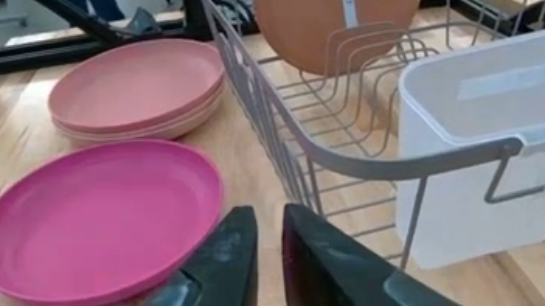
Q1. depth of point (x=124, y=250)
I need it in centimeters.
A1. around 37.5 cm

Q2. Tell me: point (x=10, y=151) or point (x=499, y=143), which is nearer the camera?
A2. point (x=499, y=143)

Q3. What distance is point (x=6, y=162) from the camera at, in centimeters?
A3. around 51.0 cm

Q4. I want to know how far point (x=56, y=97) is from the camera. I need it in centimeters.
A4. around 53.3 cm

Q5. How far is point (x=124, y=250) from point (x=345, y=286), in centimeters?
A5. around 33.2 cm

